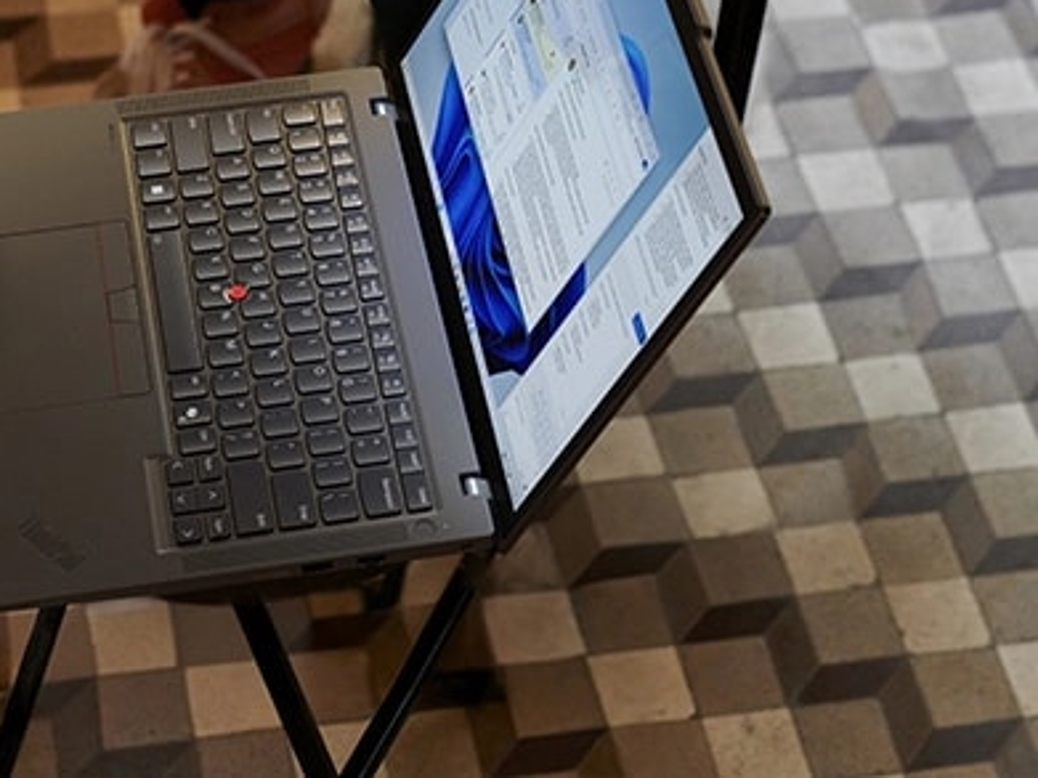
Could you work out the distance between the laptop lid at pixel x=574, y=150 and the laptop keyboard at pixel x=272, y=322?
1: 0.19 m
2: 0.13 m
1
